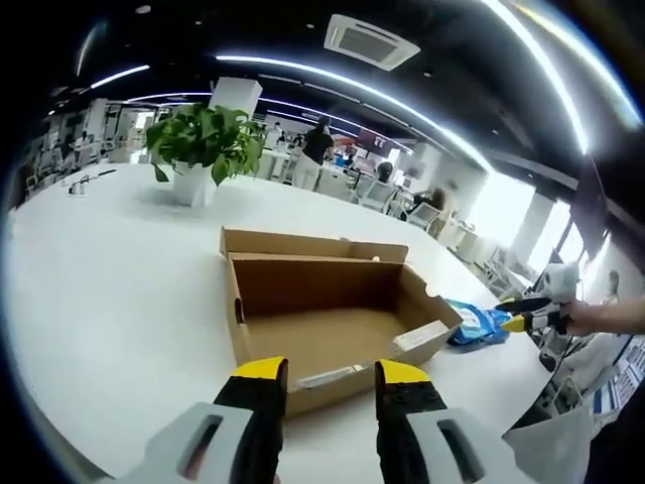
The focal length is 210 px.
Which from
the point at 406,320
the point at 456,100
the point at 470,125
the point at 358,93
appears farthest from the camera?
the point at 358,93

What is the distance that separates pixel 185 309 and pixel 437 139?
5.760 metres

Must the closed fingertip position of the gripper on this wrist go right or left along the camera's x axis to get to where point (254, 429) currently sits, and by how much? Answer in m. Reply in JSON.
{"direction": "left", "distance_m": 0.021}

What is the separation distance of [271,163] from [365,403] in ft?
10.752

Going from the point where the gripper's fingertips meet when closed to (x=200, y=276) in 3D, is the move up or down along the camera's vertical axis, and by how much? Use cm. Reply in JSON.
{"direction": "up", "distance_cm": 2.8}

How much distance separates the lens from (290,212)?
27.01 inches

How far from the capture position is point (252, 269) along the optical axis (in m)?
0.233

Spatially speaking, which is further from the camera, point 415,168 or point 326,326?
point 415,168

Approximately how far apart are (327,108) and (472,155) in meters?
3.948

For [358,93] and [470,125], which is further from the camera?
[358,93]

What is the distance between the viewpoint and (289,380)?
8.03 inches

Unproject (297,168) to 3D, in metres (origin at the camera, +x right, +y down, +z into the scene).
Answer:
(-0.461, -1.260, 2.627)

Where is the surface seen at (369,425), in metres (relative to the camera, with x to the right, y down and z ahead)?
(0.041, 0.180, 0.183)

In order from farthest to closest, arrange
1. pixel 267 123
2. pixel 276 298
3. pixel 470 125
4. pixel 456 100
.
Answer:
pixel 267 123
pixel 470 125
pixel 456 100
pixel 276 298

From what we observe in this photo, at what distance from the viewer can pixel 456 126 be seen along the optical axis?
325.4cm

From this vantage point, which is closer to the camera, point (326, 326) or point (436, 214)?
point (326, 326)

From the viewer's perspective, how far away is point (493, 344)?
0.393 m

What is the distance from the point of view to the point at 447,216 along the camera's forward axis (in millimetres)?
3080

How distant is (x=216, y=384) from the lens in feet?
0.556

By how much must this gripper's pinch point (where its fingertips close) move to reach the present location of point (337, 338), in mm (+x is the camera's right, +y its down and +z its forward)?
(9, 55, 160)

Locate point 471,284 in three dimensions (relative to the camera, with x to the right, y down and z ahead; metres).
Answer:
(0.554, 0.088, 0.713)

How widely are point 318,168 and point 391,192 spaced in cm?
101.8

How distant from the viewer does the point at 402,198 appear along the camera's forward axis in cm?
345.2

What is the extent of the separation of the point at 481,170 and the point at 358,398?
580.8cm

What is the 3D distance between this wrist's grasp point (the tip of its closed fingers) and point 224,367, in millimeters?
148

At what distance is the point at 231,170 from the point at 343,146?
571.4 centimetres

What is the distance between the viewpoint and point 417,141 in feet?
16.074
